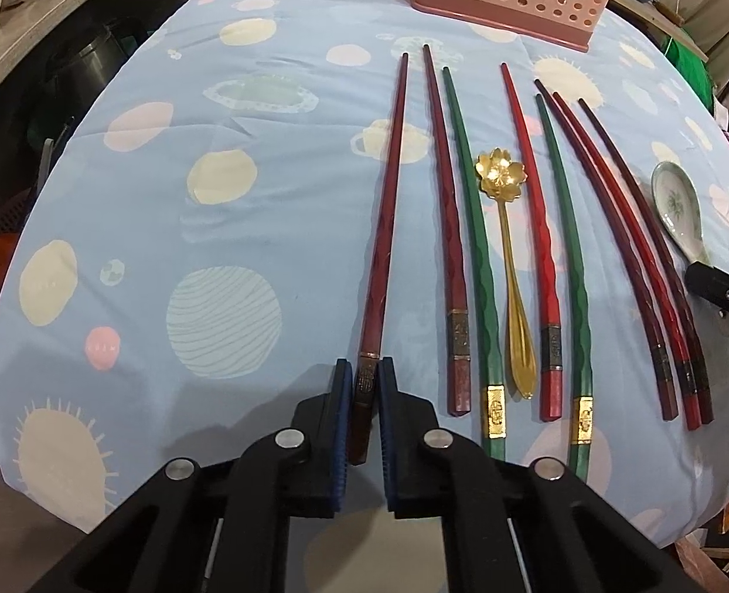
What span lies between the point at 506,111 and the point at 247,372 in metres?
0.205

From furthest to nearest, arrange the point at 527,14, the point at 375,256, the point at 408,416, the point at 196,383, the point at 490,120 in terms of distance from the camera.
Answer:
1. the point at 527,14
2. the point at 490,120
3. the point at 375,256
4. the point at 196,383
5. the point at 408,416

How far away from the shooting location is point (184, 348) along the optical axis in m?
0.127

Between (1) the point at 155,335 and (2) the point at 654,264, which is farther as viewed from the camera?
(2) the point at 654,264

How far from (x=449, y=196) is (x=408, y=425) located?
111 millimetres

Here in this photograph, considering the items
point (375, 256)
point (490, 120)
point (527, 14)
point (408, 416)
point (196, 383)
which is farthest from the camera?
point (527, 14)

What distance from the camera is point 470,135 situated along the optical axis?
179 millimetres

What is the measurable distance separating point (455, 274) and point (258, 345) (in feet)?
0.271

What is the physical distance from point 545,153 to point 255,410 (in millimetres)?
201

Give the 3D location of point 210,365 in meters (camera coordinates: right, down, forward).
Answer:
(-0.058, 0.026, 0.126)

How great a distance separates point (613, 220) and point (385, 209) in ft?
0.430

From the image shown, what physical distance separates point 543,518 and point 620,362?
0.123m

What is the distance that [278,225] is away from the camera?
149mm

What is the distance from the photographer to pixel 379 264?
144 millimetres

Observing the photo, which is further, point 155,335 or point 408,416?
point 155,335

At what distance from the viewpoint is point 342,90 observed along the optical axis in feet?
0.611

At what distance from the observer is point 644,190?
0.594ft

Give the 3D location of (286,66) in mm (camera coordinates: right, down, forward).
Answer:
(-51, -147, 193)

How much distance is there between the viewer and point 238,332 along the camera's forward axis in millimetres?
131

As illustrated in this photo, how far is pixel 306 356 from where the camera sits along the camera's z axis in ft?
0.428

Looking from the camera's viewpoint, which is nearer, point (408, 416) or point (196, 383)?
point (408, 416)

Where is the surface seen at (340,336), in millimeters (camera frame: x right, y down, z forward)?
(-9, 15, 134)

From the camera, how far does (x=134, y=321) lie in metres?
0.128
